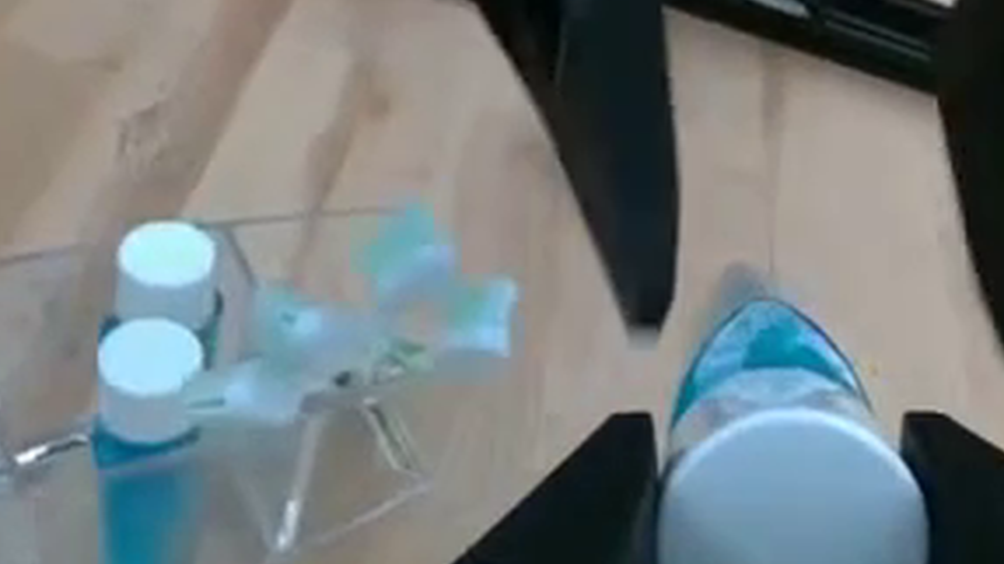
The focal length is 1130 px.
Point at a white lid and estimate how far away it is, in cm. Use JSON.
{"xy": [792, 523], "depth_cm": 8.4}
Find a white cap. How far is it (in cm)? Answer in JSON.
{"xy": [148, 352], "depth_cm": 25.5}
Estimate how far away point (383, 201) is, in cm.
44.4
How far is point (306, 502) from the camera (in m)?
0.346
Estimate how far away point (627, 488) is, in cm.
8.5
